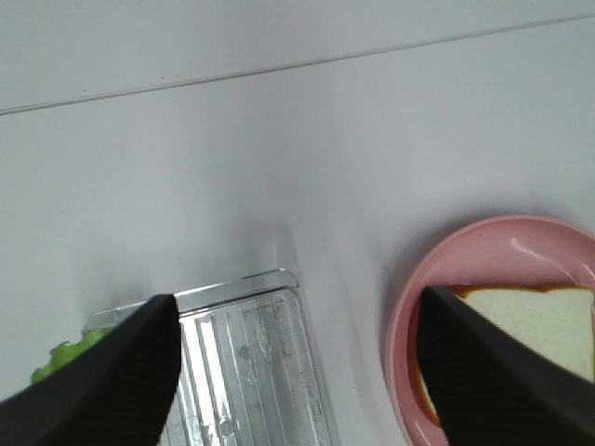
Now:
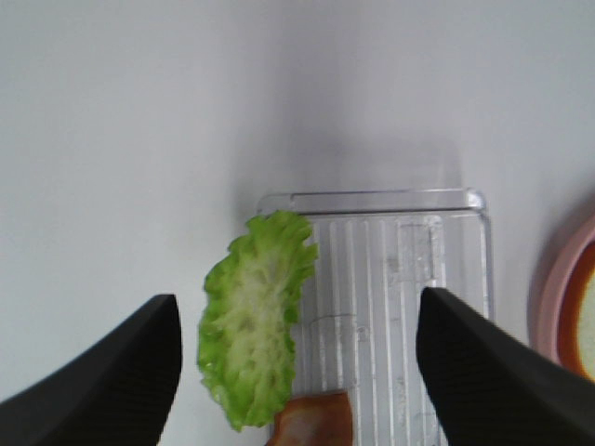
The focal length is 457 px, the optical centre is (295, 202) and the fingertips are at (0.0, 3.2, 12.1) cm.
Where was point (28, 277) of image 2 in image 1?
out of view
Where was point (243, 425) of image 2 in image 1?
out of view
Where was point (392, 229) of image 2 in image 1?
[237, 318]
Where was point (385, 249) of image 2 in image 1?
[234, 339]
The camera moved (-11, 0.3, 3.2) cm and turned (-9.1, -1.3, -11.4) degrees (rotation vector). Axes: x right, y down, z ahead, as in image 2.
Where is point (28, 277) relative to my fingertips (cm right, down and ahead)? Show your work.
Same point in image 1: out of view, so can't triangulate
Depth by eye ≈ 28.7 cm
Right of the camera ≈ -16.6 cm
Down from the camera ≈ 4.6 cm
Offset = (right, down, depth) - fingertips = (-16.6, 4.6, 28.7) - (0.0, 3.2, 12.1) = (-16.6, 1.4, 16.6) cm
Is that point where the fingertips would close? no
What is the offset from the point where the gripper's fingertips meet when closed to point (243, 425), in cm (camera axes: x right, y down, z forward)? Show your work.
Same point in image 1: out of view, so can't triangulate
Depth by eye ≈ 21.6 cm
Right of the camera = (x - centre x) · depth / focal length = (243 - 295) · 21.6 / 457 = -2.5 cm
Down from the camera = (y - centre y) · depth / focal length = (425 - 202) · 21.6 / 457 = 10.5 cm
Offset = (right, down, depth) - fingertips = (-2.5, 10.5, 21.6) - (0.0, 3.2, 12.1) = (-2.5, 7.3, 9.5) cm
Is that point where the fingertips would close? no
